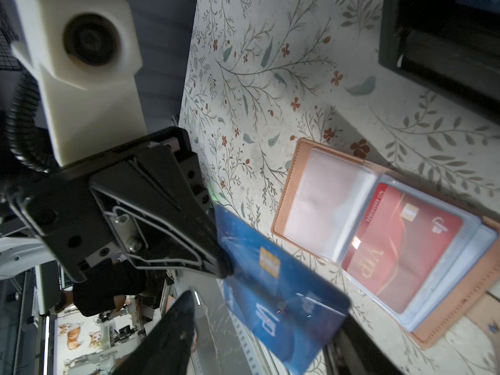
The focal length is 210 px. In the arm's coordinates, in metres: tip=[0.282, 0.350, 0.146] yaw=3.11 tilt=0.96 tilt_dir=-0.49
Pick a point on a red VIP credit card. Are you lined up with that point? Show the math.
Red VIP credit card: pixel (405, 233)
Going straight down, the gripper lands at: (381, 241)
Gap right in the image ≈ 0.016 m
Gap up in the image ≈ 0.011 m
Image right, in the arm's axes = (cos(yaw), sin(yaw)) = (cos(3.11), sin(3.11)) = (-1.000, 0.032)
Image up, in the arm's axes = (-sin(yaw), cos(yaw)) = (-0.032, -1.000)
Move = gap right × image right + gap up × image up = 0.016 × (-1.000, 0.032) + 0.011 × (-0.032, -1.000) = (-0.016, -0.010) m
Target = tip + move = (0.282, 0.350) + (-0.016, -0.010) = (0.266, 0.340) m
Distance to move = √((-0.016)² + (-0.010)²) = 0.019 m
Lined up (within 0.02 m)? 0.019 < 0.02, so yes
